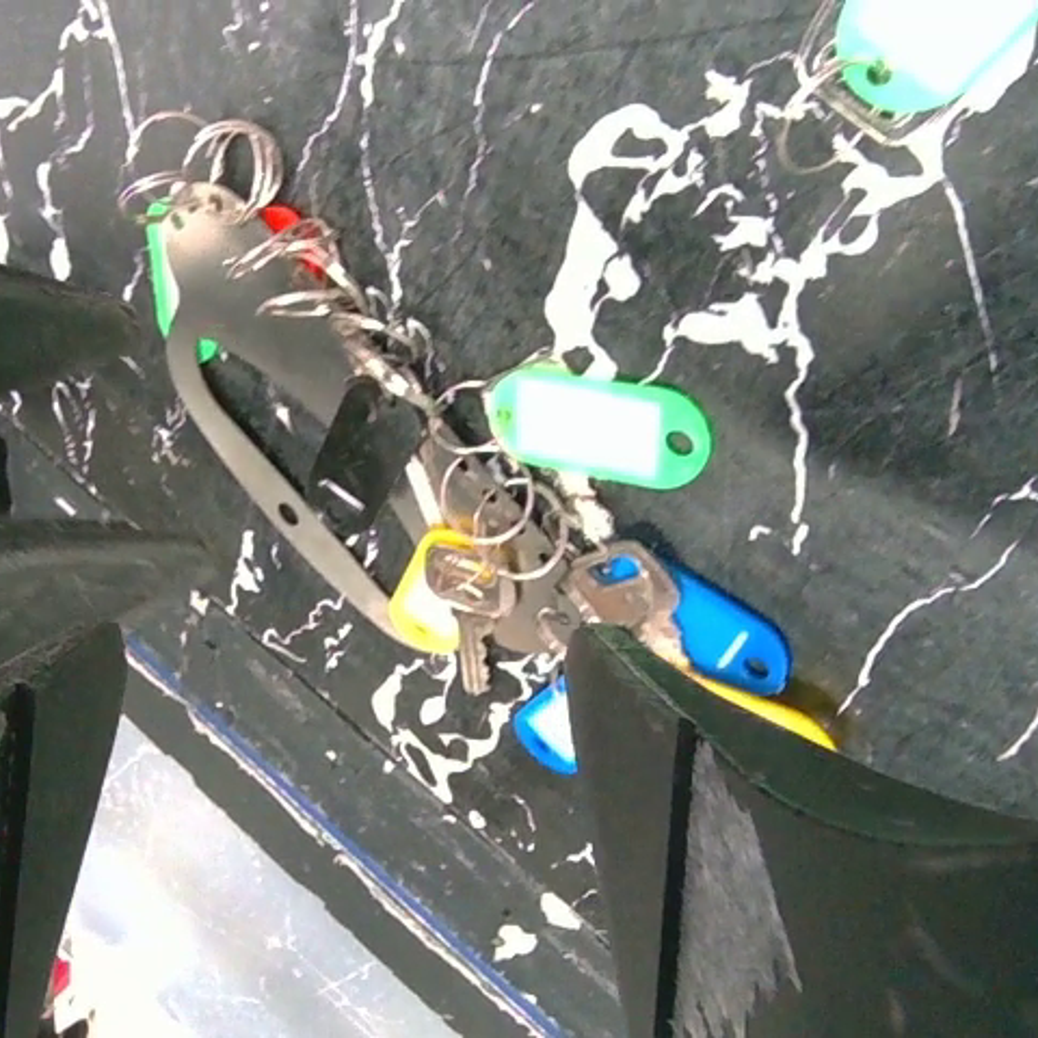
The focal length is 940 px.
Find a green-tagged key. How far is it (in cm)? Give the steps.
Pixel: (606, 431)
Opposite edges: (486, 405), (710, 447)
Size in the image = sqrt((710 - 486)**2 + (447 - 405)**2) = 228 px
Real size ~ 4.9 cm
Distance = focal length * real size / size in the image = 940 * 4.9 / 228 = 20.2 cm
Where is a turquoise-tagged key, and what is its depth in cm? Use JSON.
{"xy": [917, 48], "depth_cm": 13.3}
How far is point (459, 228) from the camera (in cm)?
19.9
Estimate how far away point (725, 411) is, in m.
0.18
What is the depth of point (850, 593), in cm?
18.3
